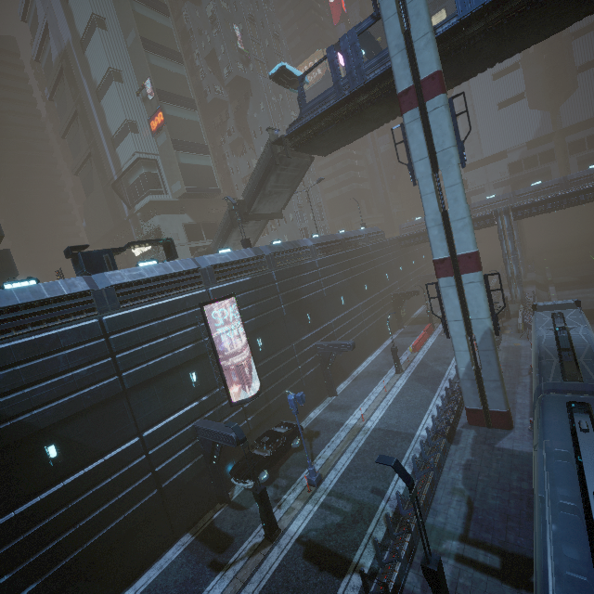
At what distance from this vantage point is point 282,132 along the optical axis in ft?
163

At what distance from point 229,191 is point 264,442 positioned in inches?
1948

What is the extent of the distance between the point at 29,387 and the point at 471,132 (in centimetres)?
8583

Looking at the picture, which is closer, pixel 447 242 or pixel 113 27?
pixel 447 242

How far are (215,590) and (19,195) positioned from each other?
304 feet

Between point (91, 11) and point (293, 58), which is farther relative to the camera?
point (293, 58)

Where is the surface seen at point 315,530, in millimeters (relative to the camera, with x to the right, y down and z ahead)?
(833, 10739, 13664)

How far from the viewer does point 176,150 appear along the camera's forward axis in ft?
122

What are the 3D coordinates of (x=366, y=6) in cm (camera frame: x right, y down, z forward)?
(1708, -7188, 7338)

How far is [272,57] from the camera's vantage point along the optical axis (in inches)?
2007

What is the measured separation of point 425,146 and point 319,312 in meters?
15.6

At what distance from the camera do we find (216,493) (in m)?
16.8

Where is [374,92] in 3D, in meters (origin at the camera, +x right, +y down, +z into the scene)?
(4.60, -12.14, 17.62)

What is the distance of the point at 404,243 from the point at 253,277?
29752 millimetres

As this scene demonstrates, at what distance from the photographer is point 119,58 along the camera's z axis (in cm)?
3597

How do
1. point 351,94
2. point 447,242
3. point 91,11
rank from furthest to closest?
point 91,11 → point 351,94 → point 447,242

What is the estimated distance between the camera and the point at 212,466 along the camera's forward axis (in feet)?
54.6

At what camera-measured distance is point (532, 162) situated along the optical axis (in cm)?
6297

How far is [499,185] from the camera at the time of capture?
67.0 m

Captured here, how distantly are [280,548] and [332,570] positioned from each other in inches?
105

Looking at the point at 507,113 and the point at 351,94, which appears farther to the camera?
the point at 507,113

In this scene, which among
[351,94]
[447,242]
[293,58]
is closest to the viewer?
[447,242]

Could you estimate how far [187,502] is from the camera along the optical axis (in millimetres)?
15852
